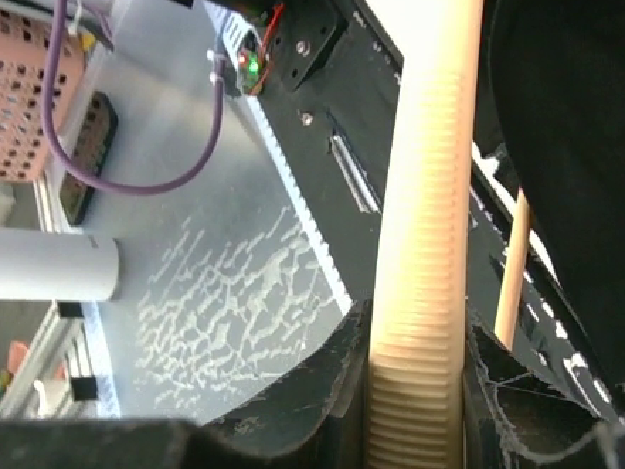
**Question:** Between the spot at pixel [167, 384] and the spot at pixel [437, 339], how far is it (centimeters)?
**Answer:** 52.5

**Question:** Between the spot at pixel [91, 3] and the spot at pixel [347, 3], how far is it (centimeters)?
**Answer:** 48.7

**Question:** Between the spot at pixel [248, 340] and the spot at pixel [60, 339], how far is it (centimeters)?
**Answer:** 39.8

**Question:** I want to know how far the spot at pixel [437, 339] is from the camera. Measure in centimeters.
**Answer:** 9.7

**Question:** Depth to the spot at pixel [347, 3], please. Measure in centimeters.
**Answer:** 43.5

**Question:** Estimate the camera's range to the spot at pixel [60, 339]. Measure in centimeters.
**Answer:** 79.3

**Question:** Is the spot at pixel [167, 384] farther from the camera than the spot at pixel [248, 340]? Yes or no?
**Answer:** Yes

